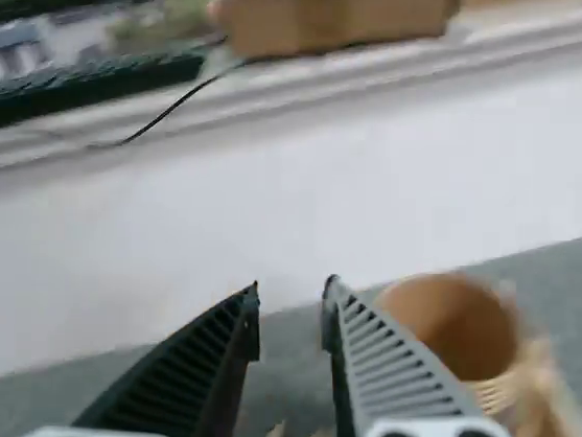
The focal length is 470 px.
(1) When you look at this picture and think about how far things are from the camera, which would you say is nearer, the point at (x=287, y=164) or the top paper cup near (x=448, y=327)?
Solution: The top paper cup near (x=448, y=327)
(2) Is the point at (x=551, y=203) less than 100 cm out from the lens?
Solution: Yes
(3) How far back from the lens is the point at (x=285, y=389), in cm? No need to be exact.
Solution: 43 cm
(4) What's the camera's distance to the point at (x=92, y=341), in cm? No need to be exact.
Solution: 51 cm
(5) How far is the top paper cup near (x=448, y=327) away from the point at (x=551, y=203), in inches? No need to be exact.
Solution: 13 in
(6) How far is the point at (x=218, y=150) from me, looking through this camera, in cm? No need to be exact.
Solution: 44 cm
